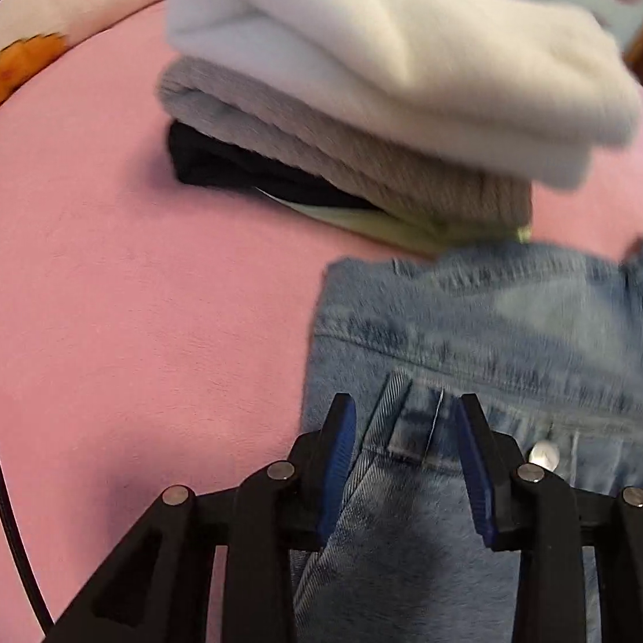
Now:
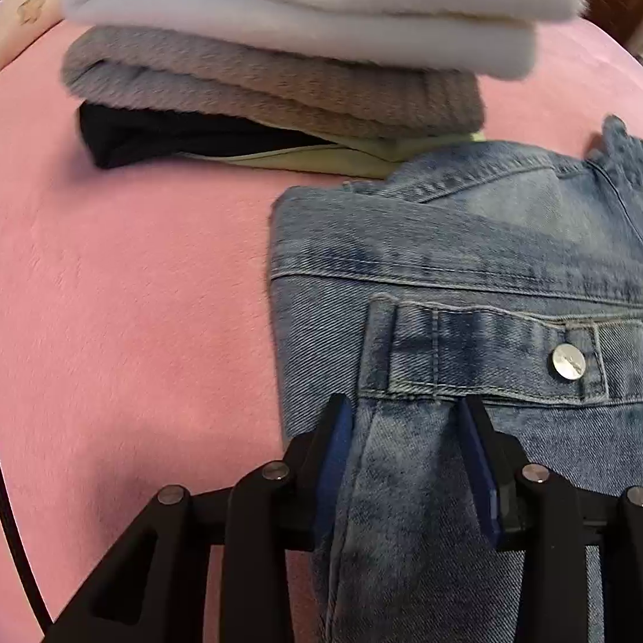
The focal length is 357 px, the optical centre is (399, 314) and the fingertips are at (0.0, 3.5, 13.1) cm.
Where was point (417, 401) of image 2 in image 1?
[407, 463]
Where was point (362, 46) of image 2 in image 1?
[432, 141]
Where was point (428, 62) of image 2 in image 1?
[486, 167]
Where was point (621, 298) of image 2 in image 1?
[613, 409]
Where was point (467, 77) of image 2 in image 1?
[520, 183]
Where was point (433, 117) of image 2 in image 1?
[482, 214]
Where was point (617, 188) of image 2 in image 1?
out of view
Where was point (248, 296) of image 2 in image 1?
[292, 341]
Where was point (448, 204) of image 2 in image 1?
[478, 299]
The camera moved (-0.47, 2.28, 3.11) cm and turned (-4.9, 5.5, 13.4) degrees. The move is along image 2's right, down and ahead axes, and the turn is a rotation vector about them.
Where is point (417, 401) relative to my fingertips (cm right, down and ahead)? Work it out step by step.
Same point in image 1: (407, 463)
Lens distortion: too large to triangulate
Depth by eye ≈ 12.6 cm
Right of the camera = (x - centre x) · depth / focal length = (417 - 399) · 12.6 / 357 = 0.6 cm
Down from the camera = (y - centre y) · depth / focal length = (401 - 314) · 12.6 / 357 = 3.1 cm
From the fingertips = (right, down, depth) - fingertips = (0.6, 3.1, 12.6) - (0.0, 3.5, 13.1) = (0.6, -0.4, -0.5) cm
Would the fingertips close on that exact spot? yes
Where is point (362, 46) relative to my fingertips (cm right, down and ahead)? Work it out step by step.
Same point in image 1: (432, 141)
Lens distortion: too large to triangulate
Depth by eye ≈ 13.7 cm
Right of the camera ≈ -1.8 cm
Down from the camera ≈ -13.0 cm
From the fingertips = (right, down, depth) - fingertips = (-1.8, -13.0, 13.7) - (0.0, 3.5, 13.1) = (-1.8, -16.5, 0.6) cm
Would the fingertips close on that exact spot? no
